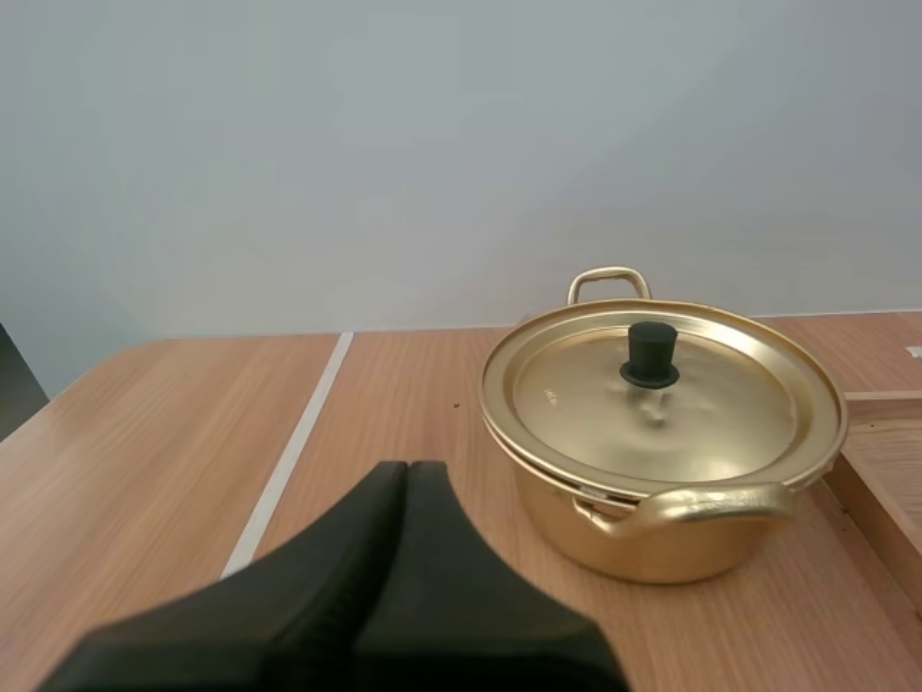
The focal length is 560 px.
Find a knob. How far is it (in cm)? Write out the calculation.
Pixel: (649, 368)
Endpoints: (650, 322), (650, 388)
Size in pixels = 388 - 322 = 66 px
Real size ≈ 3.2 cm
Depth = focal length * real size / size in pixels = 560 * 3.2 / 66 = 27.2 cm
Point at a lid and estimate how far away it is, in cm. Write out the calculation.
Pixel: (638, 397)
Endpoints: (506, 337), (823, 470)
Size in pixels = sqrt((823 - 506)^2 + (470 - 337)^2) = 344 px
Real size ≈ 17.0 cm
Depth = focal length * real size / size in pixels = 560 * 17.0 / 344 = 27.7 cm
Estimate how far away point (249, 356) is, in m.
0.478
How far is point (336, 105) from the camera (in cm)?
40.2
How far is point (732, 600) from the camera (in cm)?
24.9
